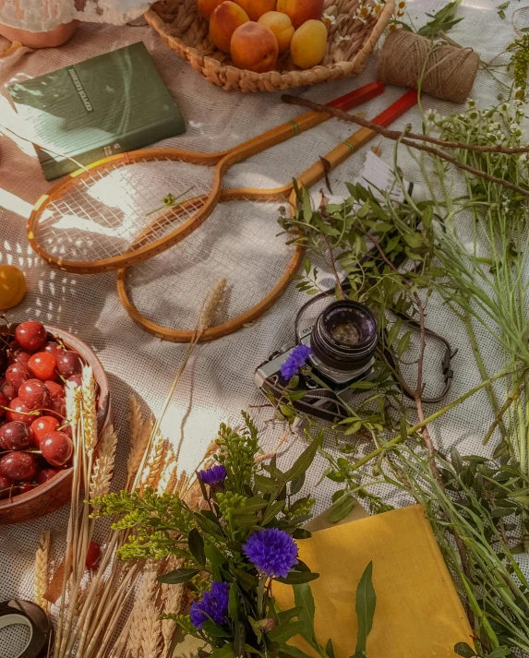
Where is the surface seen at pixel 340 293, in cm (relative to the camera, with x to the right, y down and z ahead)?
(12, -6, 86)

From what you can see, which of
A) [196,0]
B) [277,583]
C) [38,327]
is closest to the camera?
[277,583]

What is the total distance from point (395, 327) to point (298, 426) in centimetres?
21

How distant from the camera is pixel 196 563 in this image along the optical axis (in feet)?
1.68

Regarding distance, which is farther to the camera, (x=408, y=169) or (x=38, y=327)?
(x=408, y=169)

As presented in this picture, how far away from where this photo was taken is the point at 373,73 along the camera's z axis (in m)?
1.20

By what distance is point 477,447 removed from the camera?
823 millimetres

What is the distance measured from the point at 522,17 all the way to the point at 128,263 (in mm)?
1116

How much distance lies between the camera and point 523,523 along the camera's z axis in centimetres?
71

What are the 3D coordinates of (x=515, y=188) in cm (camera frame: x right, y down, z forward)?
(38, -21, 83)

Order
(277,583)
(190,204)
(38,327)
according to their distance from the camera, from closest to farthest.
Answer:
(277,583)
(38,327)
(190,204)

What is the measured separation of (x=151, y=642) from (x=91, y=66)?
3.29 feet

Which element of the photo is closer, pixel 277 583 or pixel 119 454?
pixel 277 583

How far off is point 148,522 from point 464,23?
1.32m

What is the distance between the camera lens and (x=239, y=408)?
0.85 metres

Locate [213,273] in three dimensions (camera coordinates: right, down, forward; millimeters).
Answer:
(-87, -95, 940)

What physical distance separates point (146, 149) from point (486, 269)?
65 centimetres

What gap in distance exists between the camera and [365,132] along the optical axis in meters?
1.08

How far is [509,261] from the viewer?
3.07 feet

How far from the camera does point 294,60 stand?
3.61ft

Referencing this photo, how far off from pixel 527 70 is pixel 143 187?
2.91 feet

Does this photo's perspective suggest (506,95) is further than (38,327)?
Yes

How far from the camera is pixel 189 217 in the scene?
92 centimetres
